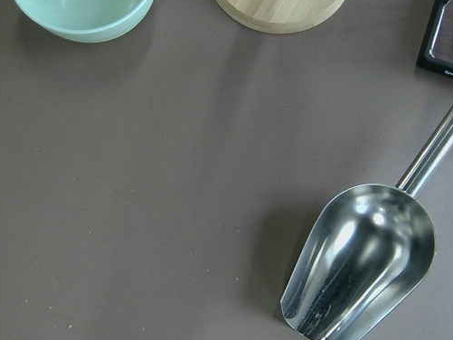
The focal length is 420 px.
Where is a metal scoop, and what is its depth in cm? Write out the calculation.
Location: (366, 254)
Opposite edges: (355, 187), (430, 262)
Size in pixels = √((430 - 355)² + (262 - 187)²) = 106 px
Physical size ≈ 8.6 cm
Distance = focal length × physical size / size in pixels = 420 × 8.6 / 106 = 34.1 cm
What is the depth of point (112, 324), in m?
0.369
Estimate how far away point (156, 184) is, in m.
0.391
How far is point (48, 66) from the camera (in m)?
0.410
